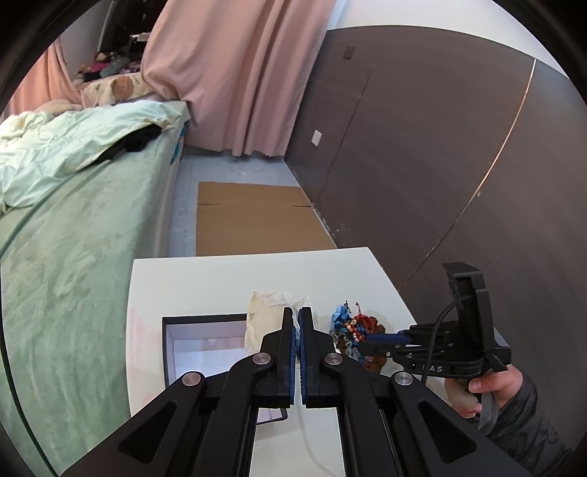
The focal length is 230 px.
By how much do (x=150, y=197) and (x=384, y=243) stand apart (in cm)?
81.6

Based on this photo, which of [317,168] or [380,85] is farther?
[317,168]

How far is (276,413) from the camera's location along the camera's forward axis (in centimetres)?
20.1

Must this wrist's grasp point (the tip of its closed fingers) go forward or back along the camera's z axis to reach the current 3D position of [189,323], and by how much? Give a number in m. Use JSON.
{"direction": "forward", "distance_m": 0.074}

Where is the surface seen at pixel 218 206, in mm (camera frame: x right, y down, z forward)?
(-400, -259, 1129)

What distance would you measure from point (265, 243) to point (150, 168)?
632 millimetres

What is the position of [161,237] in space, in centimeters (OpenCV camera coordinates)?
(-39.3, -5.4, 58.3)

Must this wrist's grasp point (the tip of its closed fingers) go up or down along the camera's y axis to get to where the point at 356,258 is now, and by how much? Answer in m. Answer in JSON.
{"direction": "up", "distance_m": 0.028}

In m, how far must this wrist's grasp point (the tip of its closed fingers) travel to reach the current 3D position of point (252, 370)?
0.061

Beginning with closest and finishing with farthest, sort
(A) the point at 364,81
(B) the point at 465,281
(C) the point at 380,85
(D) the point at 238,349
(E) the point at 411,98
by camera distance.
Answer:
(B) the point at 465,281
(D) the point at 238,349
(E) the point at 411,98
(C) the point at 380,85
(A) the point at 364,81

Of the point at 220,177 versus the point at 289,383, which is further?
the point at 220,177

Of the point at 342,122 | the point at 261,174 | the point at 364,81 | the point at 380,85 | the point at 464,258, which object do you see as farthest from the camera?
the point at 261,174

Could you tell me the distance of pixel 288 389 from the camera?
0.068 m

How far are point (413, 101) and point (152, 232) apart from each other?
0.958 metres

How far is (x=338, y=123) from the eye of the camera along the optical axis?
1060 mm

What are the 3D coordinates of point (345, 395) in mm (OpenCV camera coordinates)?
(16, 44, 60)

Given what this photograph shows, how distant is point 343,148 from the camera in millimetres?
1056

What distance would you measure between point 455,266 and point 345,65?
4.315ft

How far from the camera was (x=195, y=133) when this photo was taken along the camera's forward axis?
1.286 meters

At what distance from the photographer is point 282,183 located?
1.486 m

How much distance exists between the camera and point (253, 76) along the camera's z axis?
1.084m

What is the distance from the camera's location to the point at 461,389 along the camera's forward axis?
0.175m

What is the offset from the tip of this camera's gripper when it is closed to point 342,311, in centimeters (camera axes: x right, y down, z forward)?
(6.3, 3.9, 15.6)

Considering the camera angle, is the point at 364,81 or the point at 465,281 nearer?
the point at 465,281

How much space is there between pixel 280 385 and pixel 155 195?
567mm

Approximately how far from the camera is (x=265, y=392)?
0.066 meters

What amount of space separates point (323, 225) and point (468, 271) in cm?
109.9
